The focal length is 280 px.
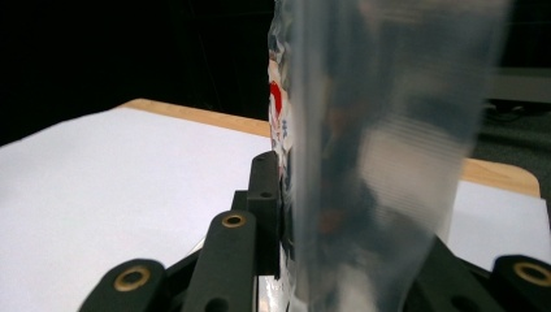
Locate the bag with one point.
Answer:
(364, 150)

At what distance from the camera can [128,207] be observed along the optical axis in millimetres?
323

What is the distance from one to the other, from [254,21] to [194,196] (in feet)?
4.48

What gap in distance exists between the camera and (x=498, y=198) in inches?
11.07

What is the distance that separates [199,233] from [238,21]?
1414mm

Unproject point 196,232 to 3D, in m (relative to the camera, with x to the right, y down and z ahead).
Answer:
(-0.077, 0.075, 0.277)

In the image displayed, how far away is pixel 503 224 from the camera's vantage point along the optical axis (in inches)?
10.00

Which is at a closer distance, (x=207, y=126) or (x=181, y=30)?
(x=207, y=126)

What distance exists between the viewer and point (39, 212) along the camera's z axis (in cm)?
33.6

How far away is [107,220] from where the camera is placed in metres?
0.31

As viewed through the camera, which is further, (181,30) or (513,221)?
(181,30)

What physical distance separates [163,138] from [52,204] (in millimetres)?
172

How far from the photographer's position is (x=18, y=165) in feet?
1.44

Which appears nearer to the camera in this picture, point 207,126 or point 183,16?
point 207,126

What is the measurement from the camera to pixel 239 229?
7.0 cm

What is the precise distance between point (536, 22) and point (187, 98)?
158.0 cm

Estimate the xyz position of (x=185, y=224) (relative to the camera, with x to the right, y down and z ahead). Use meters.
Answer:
(-0.092, 0.070, 0.289)

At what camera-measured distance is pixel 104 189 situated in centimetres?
35.9
